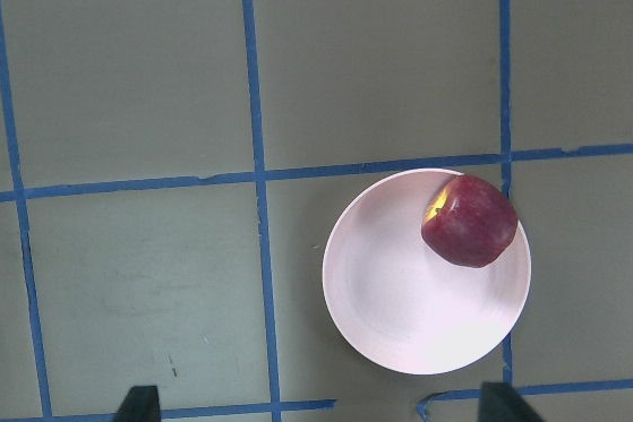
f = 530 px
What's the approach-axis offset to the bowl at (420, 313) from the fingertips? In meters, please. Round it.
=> 0.36 m
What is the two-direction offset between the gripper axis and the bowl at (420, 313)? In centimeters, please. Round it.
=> right by 12 cm, then down by 8 cm
